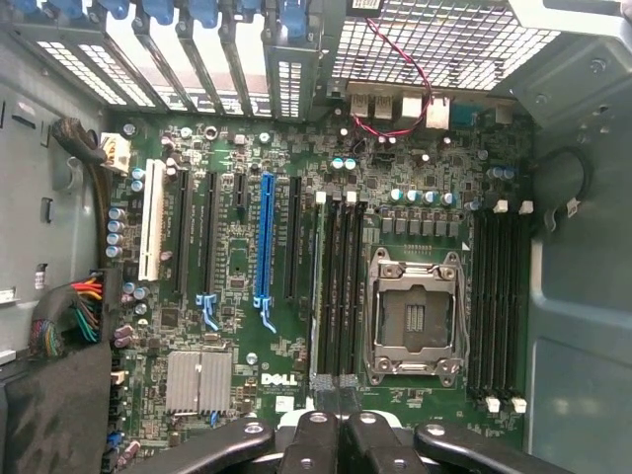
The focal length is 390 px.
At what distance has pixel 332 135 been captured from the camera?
30.1 centimetres

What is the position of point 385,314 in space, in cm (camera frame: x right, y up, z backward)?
(5.3, -5.5, -29.5)

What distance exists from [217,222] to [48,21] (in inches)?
5.93

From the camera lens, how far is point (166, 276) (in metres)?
0.289

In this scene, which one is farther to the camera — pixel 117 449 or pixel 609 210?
pixel 117 449

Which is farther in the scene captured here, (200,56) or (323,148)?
(323,148)

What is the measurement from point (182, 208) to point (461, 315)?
8.91 inches

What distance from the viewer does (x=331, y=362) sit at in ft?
0.954

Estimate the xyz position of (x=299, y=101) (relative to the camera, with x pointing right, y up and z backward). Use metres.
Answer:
(-0.010, 0.093, -0.256)

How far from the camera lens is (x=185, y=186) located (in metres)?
0.283

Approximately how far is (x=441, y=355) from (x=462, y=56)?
20.7cm

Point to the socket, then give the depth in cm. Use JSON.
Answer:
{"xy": [415, 317], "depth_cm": 29.7}

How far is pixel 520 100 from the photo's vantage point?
0.855 ft

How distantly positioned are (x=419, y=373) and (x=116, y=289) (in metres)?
0.231

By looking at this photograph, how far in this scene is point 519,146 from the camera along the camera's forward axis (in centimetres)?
31.1

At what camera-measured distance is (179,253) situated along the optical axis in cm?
28.2

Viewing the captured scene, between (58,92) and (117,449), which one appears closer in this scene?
(58,92)

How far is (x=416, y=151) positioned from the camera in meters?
0.300
